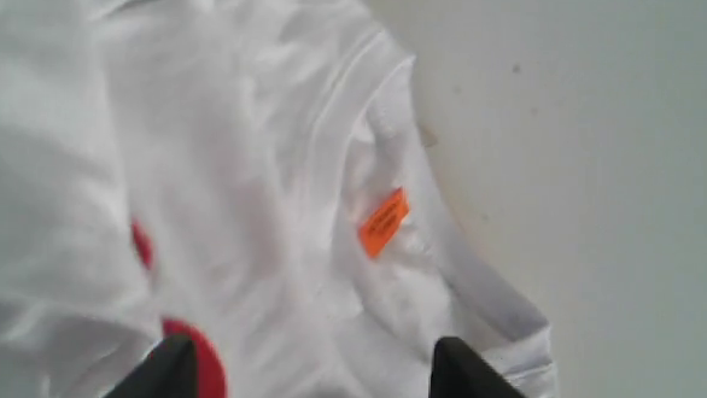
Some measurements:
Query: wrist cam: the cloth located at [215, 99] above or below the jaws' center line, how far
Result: Up by 1.4 inches.
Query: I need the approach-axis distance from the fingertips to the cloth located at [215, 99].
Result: 4.7 inches.
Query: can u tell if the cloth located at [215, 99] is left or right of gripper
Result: Left.
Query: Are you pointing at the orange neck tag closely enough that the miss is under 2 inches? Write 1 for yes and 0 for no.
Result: 1
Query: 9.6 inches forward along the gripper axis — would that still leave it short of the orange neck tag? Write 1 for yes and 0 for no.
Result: 0
